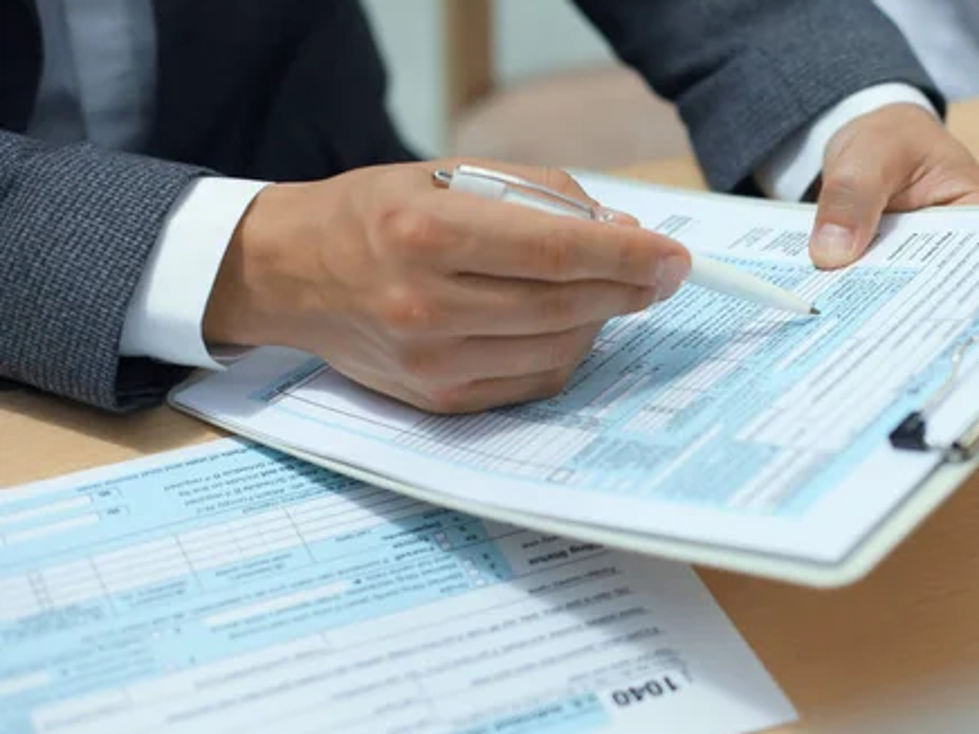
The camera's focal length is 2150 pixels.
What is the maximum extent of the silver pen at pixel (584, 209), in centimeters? 15 centimetres
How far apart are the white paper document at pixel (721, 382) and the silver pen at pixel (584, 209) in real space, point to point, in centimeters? 8 centimetres
